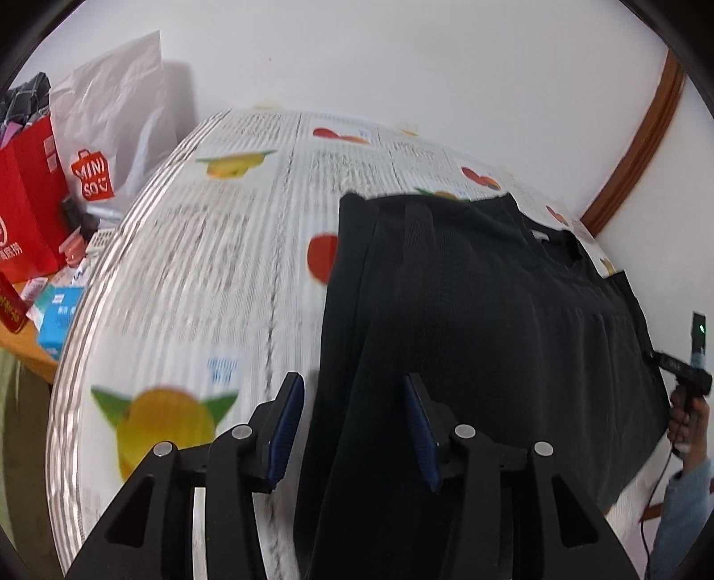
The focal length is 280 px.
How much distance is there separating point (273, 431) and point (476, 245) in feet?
0.734

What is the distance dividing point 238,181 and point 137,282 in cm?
12.6

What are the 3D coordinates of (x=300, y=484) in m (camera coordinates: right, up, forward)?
(-0.023, -0.079, 0.108)

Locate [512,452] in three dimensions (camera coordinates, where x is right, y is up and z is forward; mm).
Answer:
(52, -45, 70)

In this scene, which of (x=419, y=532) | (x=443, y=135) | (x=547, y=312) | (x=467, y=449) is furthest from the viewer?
(x=443, y=135)

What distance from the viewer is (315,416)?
0.417ft

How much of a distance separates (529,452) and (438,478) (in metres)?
0.031

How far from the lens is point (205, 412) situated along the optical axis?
0.386 ft

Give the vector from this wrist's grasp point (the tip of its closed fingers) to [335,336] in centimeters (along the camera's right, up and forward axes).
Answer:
(-0.9, 2.1, 1.8)

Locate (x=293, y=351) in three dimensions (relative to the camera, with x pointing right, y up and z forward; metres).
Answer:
(-0.032, -0.022, 0.147)

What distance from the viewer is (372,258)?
0.179 m

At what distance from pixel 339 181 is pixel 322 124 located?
0.180m

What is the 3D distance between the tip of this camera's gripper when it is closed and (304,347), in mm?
36

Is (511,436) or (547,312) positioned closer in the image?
(511,436)

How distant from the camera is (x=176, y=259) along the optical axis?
0.160 metres

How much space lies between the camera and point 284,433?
3.33 inches

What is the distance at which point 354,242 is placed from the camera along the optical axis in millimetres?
186

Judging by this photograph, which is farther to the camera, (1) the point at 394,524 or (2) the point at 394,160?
(2) the point at 394,160

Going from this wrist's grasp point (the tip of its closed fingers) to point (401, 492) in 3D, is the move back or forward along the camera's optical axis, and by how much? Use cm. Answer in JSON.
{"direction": "back", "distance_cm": 2.4}

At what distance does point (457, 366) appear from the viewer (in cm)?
15.1

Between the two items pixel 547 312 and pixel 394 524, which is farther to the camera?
pixel 547 312

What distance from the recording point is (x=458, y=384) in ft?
0.478

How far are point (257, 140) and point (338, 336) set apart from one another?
0.268 meters

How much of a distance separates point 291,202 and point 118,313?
15.9 centimetres

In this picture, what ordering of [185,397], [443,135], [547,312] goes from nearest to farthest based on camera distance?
1. [185,397]
2. [547,312]
3. [443,135]

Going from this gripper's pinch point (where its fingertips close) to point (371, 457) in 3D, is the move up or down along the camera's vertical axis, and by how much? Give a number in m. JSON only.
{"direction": "down", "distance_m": 0.031}

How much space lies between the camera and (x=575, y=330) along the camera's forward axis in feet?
0.657
